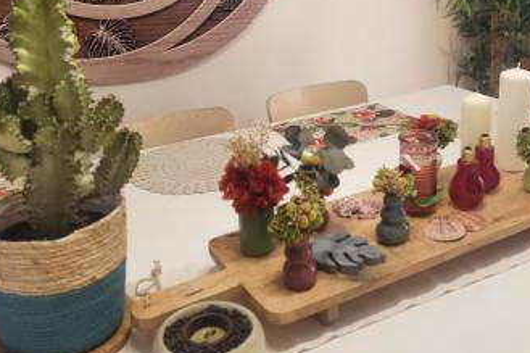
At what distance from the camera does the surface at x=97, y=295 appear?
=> I'd estimate 100 cm.
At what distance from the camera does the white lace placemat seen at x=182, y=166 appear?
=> Estimated at 161 cm.
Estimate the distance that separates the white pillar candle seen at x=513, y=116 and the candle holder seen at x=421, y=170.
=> 25 cm
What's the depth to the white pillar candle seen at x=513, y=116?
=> It's 139 cm away.
